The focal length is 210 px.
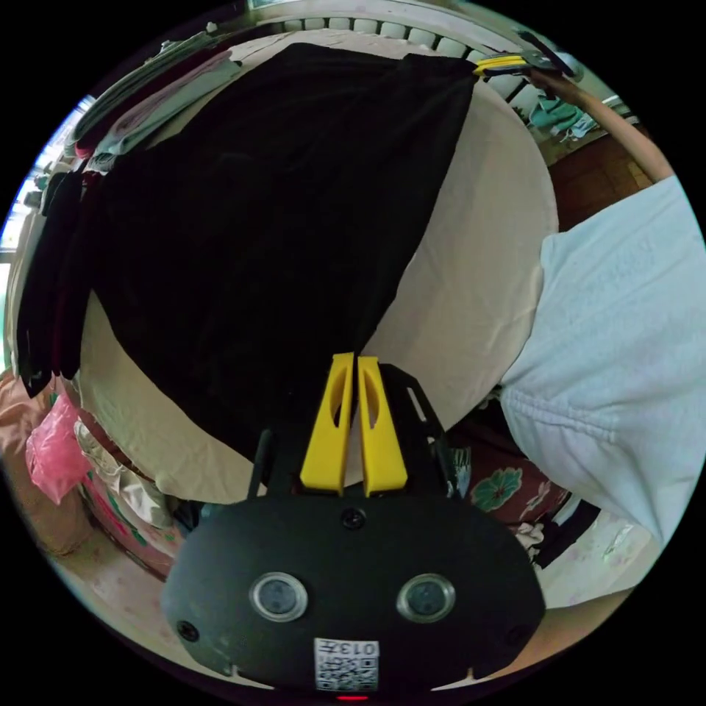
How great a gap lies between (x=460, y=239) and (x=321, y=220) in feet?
0.47

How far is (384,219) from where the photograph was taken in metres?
0.18

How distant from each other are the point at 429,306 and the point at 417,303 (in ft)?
0.04

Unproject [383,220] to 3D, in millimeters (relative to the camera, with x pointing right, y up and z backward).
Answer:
(26, 139, -181)

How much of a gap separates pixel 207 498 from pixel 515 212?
56.6 cm

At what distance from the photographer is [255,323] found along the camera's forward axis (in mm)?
182

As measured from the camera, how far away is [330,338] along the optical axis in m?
0.20

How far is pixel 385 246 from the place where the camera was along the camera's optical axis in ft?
0.61

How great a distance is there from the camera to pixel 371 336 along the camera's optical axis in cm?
19.5

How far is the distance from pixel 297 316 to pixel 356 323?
56mm

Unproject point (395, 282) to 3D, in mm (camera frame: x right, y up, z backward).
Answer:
(36, 74, -188)

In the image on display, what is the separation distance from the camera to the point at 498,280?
193mm

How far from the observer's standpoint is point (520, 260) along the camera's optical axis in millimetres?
191

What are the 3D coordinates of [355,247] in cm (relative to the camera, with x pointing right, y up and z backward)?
(-0.2, 10.8, -18.3)

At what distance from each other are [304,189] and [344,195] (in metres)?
0.04

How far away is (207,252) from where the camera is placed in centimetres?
15.3

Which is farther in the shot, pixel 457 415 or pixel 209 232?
pixel 457 415

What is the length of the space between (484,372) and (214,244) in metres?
0.31

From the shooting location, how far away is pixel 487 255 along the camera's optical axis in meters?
0.19
